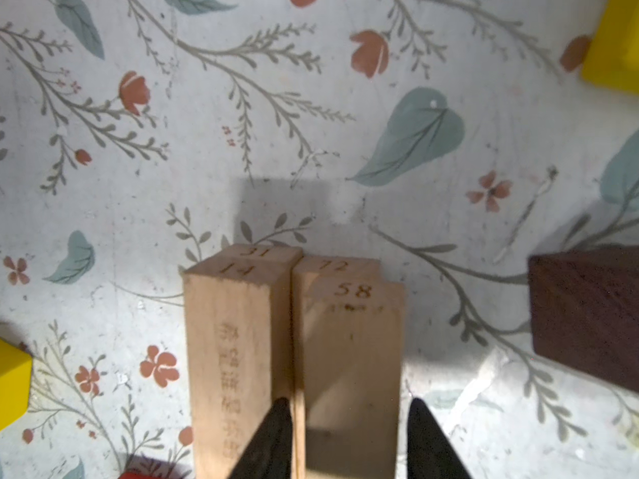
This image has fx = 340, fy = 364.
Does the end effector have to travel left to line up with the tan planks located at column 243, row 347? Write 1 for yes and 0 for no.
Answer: 1
